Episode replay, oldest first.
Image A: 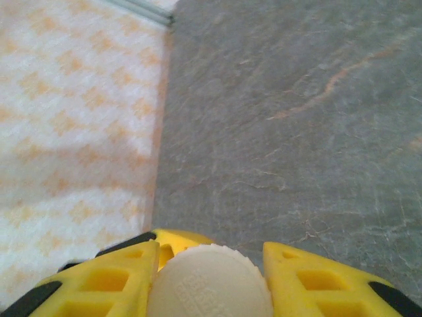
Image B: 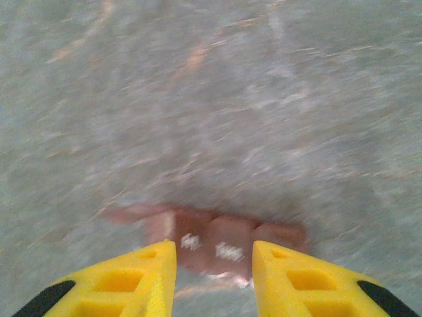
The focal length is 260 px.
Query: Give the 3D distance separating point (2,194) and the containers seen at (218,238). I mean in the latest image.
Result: Around 0.321 m.
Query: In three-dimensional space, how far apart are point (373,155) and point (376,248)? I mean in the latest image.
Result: The distance is about 0.051 m.
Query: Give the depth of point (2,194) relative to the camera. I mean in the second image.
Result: 0.329 m or so.
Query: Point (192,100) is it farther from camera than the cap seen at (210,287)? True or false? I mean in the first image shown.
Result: True
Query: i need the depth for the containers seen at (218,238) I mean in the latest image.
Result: Around 0.163 m.
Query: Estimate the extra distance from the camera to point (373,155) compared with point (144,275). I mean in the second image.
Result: Depth difference is 0.074 m.
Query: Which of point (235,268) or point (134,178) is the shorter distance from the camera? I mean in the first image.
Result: Going with point (235,268).
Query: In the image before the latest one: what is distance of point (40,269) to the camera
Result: 0.598 m.
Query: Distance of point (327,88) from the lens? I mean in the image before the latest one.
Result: It's about 0.309 m away.
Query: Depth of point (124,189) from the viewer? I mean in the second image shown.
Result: Looks like 0.228 m.
